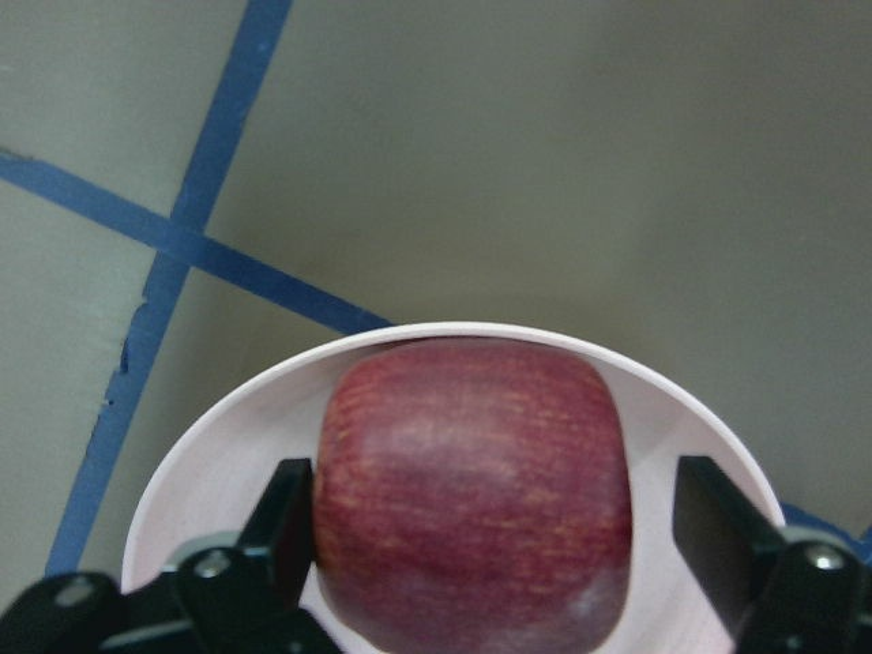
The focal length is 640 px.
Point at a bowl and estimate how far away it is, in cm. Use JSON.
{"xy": [205, 489], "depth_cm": 18.3}
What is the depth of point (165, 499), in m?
0.18
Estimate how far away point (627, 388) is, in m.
0.17
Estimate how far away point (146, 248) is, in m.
0.18
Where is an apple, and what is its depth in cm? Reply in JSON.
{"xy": [470, 503], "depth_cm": 12.1}
